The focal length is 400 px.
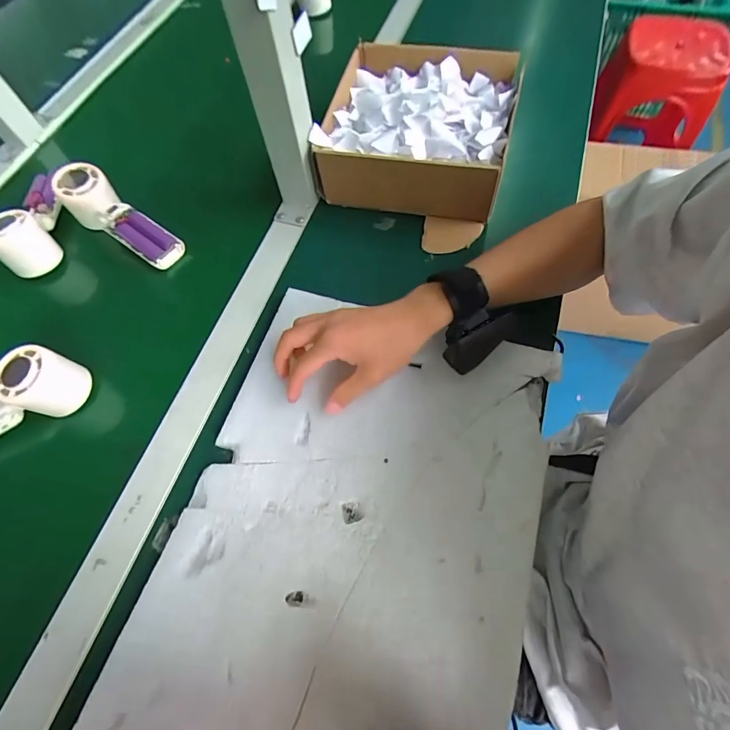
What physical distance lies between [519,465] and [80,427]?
432mm

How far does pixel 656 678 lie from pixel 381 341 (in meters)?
0.287

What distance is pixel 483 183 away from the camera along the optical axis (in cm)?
41.0

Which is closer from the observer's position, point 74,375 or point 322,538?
point 322,538

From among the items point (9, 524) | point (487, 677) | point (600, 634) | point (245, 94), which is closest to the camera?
point (487, 677)

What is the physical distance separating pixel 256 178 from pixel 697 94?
1.269m

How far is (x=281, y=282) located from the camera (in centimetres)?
43.7

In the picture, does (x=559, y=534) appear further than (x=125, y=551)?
Yes

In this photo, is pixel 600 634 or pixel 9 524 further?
pixel 9 524

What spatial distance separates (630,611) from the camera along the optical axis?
0.904 feet

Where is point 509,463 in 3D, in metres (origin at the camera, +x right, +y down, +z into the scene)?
(0.122, 0.083, 0.338)

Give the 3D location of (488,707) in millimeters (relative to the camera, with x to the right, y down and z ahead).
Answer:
(83, 232, 272)

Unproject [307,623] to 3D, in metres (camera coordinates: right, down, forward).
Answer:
(-0.043, 0.194, 0.301)

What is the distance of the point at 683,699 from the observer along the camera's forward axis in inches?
8.85

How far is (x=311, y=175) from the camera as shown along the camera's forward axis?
1.483 feet

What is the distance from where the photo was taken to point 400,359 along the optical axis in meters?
0.345

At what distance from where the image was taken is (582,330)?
3.908 ft

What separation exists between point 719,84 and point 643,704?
145.8 centimetres

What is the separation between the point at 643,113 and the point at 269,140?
67.14 inches

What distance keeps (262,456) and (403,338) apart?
0.162 m

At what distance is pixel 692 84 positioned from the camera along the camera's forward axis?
1.060 metres

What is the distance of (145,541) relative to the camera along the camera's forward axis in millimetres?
340

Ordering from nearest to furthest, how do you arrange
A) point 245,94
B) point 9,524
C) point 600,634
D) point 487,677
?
point 487,677, point 600,634, point 245,94, point 9,524
